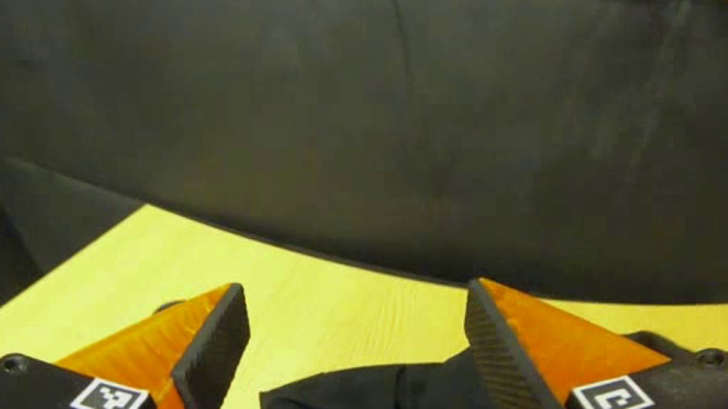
For the log: distance between the table at x=306, y=302 and the black cloth wall at x=446, y=93? (Unit: centimetres)
23.1 centimetres
How much is the distance from point x=465, y=380 to point x=487, y=143? (Unit: centimetres)
22.2 centimetres
Say the depth of the black cloth wall at x=446, y=93. (Unit: centimetres)
34.8 centimetres
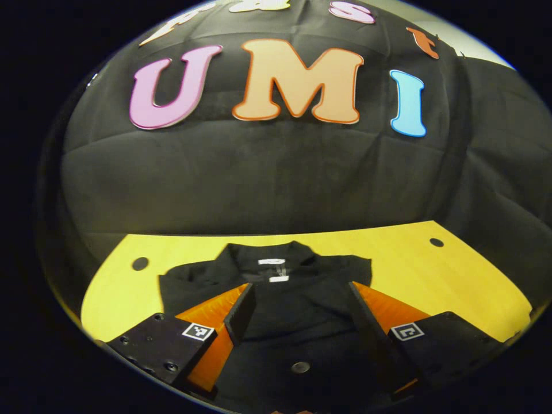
For the log: distance between point x=159, y=166 and point x=268, y=300? (Unit: centimetres)
44.5 centimetres
How much is the distance from point x=250, y=211 to point x=332, y=157? (Unit: centimetres)
27.2 centimetres
Say the depth of point x=276, y=343. (Unit: centimetres)
18.6 centimetres
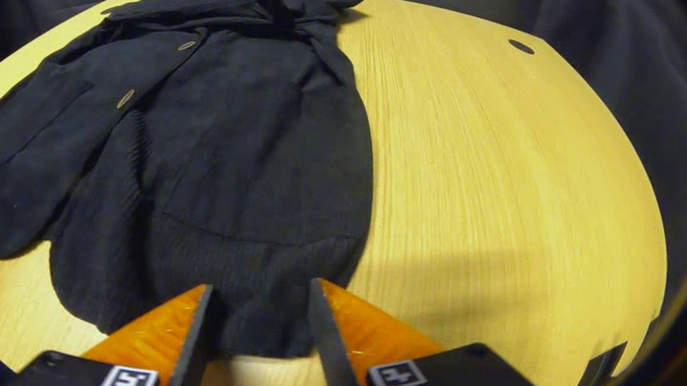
For the log: distance between the garment at x=231, y=166 and the sleeve at x=29, y=166? (Unit: centimetres)
17.0 centimetres
How much is the distance from point x=474, y=51 to point x=122, y=76? (Unit: centimetres)
48.2 centimetres
Say the depth of point x=420, y=187. (Unit: centimetres)
21.7 centimetres
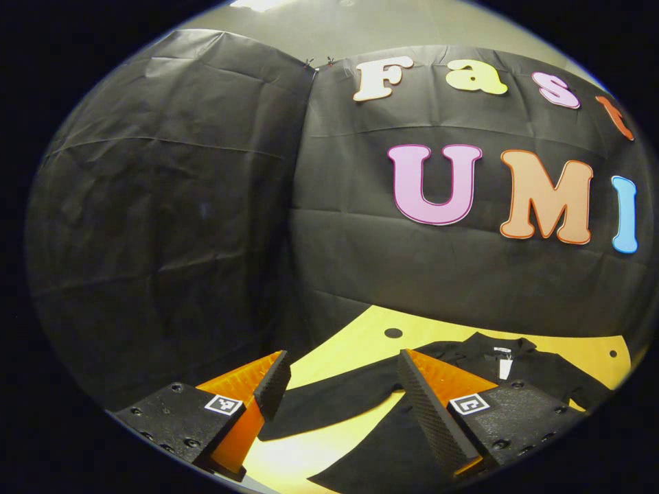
For the log: distance between point x=199, y=250 and the table at x=360, y=336? (Unit: centimetres)
53.8 centimetres
How much is the distance from point x=233, y=343 to point x=495, y=196? (Unit: centimetres)
101.8 centimetres
Say the depth of the table at x=360, y=336. (Unit: centimetres)
52.7 centimetres
